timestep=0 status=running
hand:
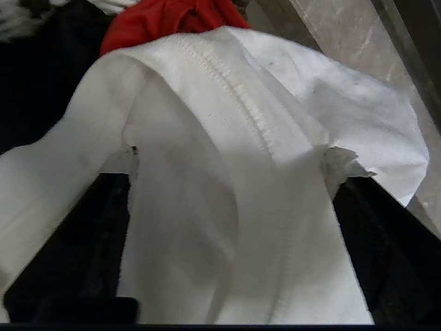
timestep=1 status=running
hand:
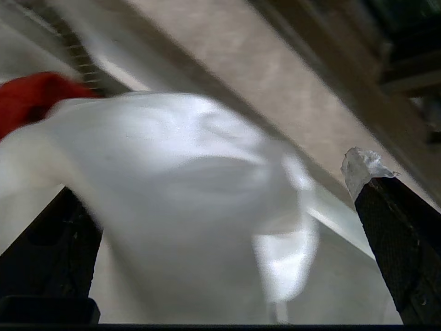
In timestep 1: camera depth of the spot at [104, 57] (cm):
41
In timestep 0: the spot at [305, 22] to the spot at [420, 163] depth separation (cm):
15
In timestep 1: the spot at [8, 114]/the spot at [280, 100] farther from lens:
spot at [280, 100]
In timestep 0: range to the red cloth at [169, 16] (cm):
17
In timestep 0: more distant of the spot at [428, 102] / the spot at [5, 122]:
spot at [428, 102]
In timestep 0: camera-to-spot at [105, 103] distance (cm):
13
